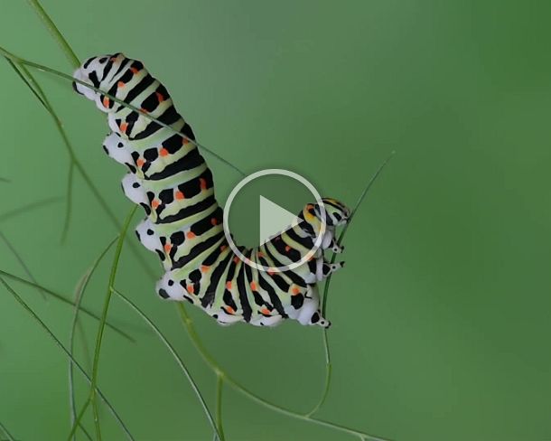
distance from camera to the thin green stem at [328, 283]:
0.093 metres
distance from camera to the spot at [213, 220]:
0.100 metres
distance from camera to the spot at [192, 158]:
0.097 metres
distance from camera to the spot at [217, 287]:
0.099 metres
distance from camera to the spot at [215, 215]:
0.100 metres
